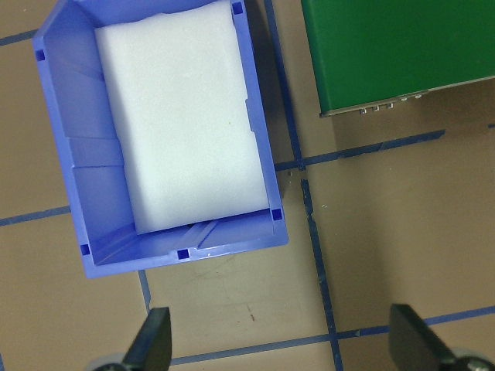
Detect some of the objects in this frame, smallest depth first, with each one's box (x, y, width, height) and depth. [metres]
1. blue plastic bin: [33, 0, 255, 277]; 0.367 m
2. green box: [302, 0, 193, 116]; 0.374 m
3. white foam sheet: [96, 0, 172, 233]; 0.428 m

